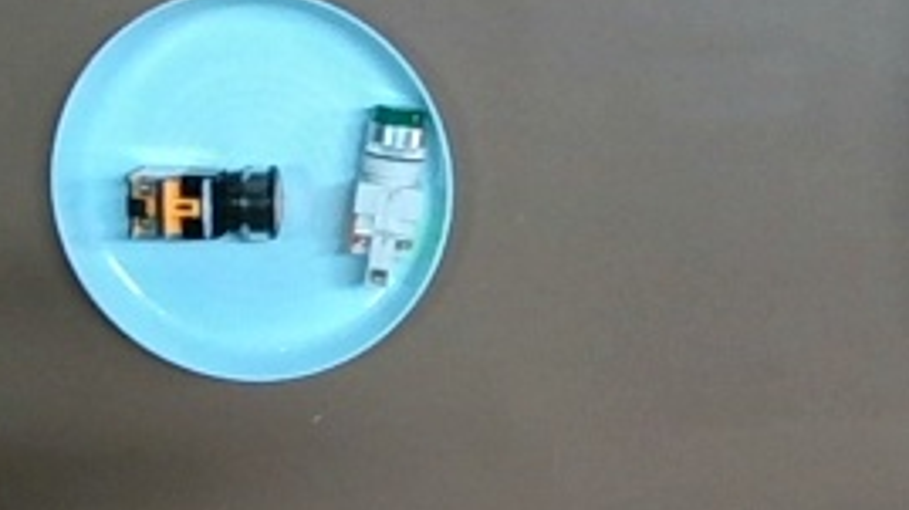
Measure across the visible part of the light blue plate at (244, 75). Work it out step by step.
Actual span: about 18.6 cm
Opposite edges: (52, 184), (451, 184)
Span in pixels = 451 - 52 = 399 px
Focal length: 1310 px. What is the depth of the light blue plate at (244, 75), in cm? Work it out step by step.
Distance = focal length * actual span / span in pixels = 1310 * 18.6 / 399 = 61.1 cm
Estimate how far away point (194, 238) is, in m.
0.61
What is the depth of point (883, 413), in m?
0.65
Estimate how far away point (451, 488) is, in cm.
65.7
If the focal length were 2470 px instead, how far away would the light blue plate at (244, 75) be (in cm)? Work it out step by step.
Distance = focal length * actual span / span in pixels = 2470 * 18.6 / 399 = 115.1 cm
